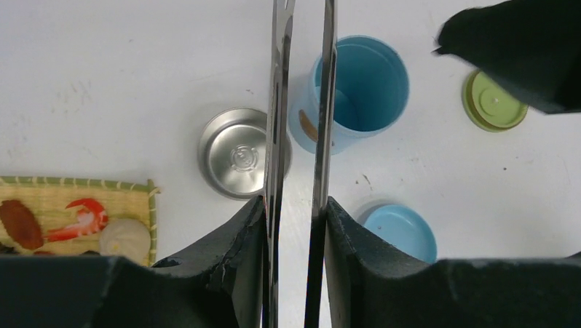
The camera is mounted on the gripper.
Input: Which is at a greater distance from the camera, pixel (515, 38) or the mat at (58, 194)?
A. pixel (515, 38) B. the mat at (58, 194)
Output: B
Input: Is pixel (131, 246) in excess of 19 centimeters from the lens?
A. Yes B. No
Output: A
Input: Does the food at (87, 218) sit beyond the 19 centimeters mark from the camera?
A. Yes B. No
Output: A
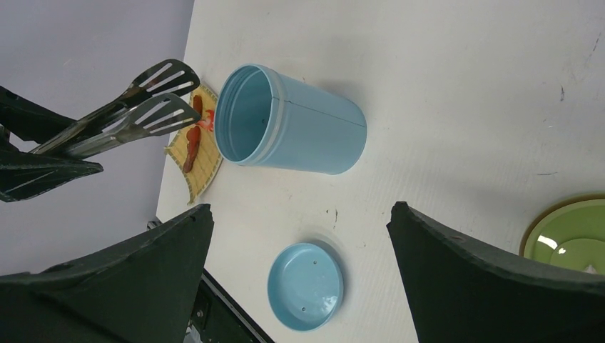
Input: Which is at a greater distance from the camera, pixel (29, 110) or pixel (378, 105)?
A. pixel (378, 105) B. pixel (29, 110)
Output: A
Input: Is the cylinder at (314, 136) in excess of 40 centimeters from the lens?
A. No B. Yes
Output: A
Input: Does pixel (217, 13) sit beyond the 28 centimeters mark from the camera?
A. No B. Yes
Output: B
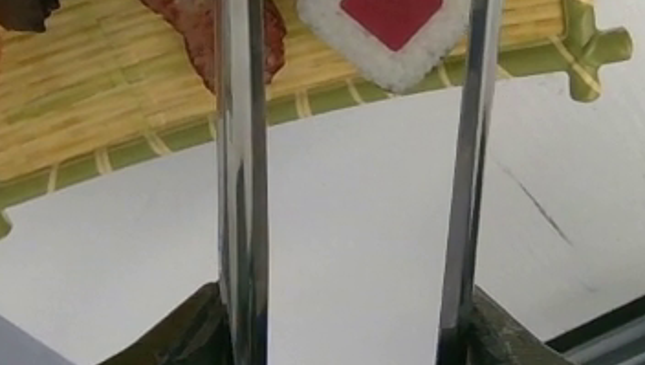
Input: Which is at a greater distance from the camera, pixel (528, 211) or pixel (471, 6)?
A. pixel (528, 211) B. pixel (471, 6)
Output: A
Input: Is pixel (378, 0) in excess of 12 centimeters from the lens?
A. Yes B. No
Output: A
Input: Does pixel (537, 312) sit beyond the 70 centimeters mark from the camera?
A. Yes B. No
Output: B
